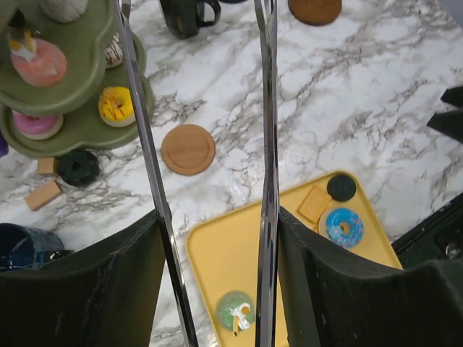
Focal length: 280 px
Horizontal move in the image needed to bring the yellow plastic tray at (222, 246) to the dark-blue mug: left.
The gripper lines up with the blue doughnut by moving to the right.
